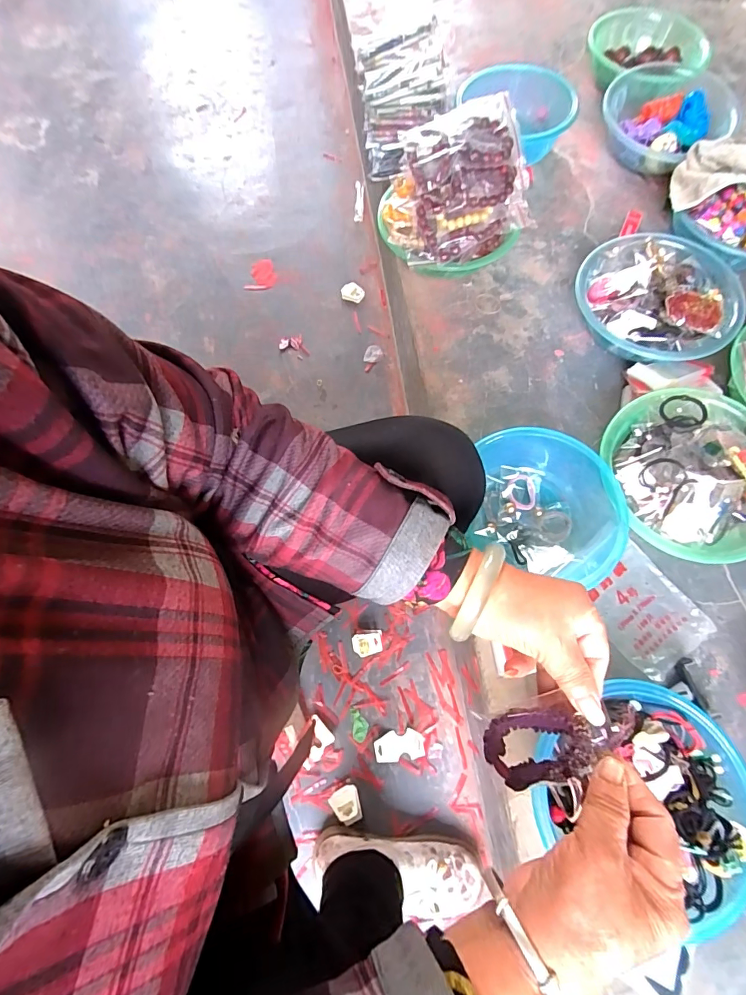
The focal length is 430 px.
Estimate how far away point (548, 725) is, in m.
0.28
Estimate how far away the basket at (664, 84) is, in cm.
81.9
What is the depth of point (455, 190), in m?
0.62
